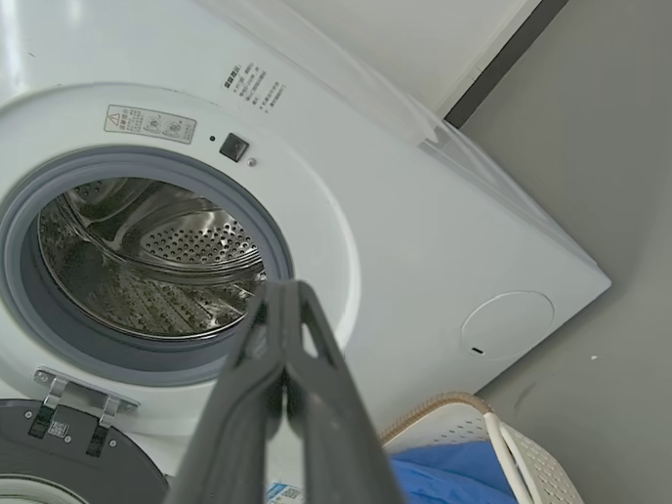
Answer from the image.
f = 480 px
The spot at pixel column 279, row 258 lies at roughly 531mm from the camera.
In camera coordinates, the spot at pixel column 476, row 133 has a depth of 1038mm.
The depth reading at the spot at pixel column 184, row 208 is 891mm.
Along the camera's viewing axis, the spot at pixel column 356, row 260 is 525mm out.
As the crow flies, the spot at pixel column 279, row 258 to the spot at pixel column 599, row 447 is 408mm.
